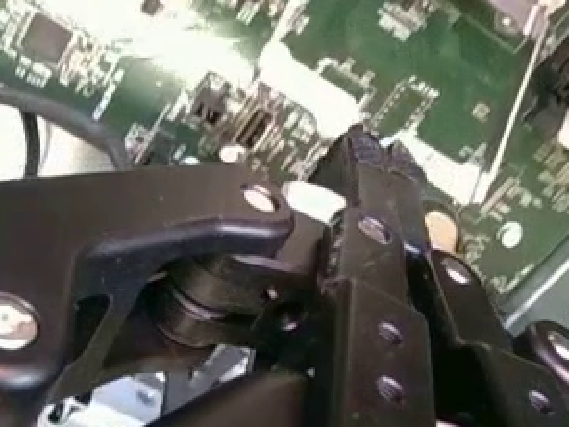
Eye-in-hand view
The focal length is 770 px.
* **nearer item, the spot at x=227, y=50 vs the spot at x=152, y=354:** spot at x=152, y=354
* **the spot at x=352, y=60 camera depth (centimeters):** 21
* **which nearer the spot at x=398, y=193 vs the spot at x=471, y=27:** spot at x=398, y=193
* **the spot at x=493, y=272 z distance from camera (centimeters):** 25
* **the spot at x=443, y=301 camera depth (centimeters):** 12
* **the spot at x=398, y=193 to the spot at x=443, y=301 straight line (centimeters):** 4
